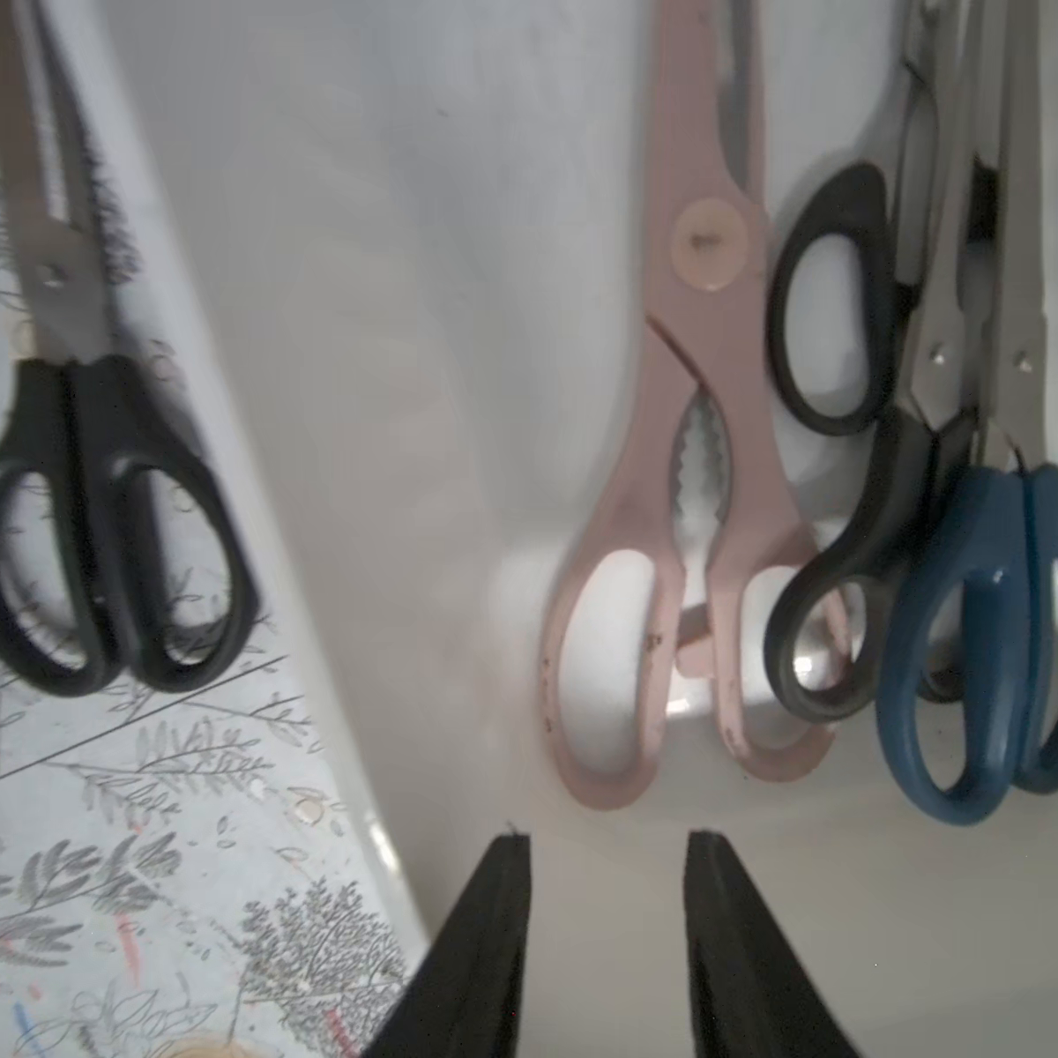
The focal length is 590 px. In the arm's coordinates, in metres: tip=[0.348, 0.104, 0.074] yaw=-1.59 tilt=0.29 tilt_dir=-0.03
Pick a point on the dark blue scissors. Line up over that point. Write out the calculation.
Dark blue scissors: at (1011, 531)
Where the gripper would land: (609, 695)
Gap right in the image ≈ 0.082 m
Gap up in the image ≈ 0.045 m
Image right, in the arm's axes = (cos(yaw), sin(yaw)) = (cos(-1.59), sin(-1.59)) = (-0.019, -1.000)
Image up, in the arm's axes = (-sin(yaw), cos(yaw)) = (1.000, -0.019)
Move = gap right × image right + gap up × image up = 0.082 × (-0.019, -1.000) + 0.045 × (1.000, -0.019) = (0.043, -0.083) m
Goal = tip + move = (0.348, 0.104) + (0.043, -0.083) = (0.391, 0.021) m
Distance to move = √(0.043² + (-0.083)²) = 0.093 m
Already lined up (within 0.02 m)? 0.093 ≥ 0.02, so no
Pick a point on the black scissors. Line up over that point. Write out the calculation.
Black scissors: at (88, 431)
Where the gripper would land: (609, 695)
Gap right in the image ≈ -0.117 m
Gap up in the image ≈ 0.063 m
Image right, in the arm's axes = (cos(yaw), sin(yaw)) = (cos(-1.59), sin(-1.59)) = (-0.019, -1.000)
Image up, in the arm's axes = (-sin(yaw), cos(yaw)) = (1.000, -0.019)
Move = gap right × image right + gap up × image up = -0.117 × (-0.019, -1.000) + 0.063 × (1.000, -0.019) = (0.065, 0.116) m
Goal = tip + move = (0.348, 0.104) + (0.065, 0.116) = (0.413, 0.220) m
Distance to move = √(0.065² + 0.116²) = 0.133 m
Already lined up (within 0.02 m)? 0.133 ≥ 0.02, so no
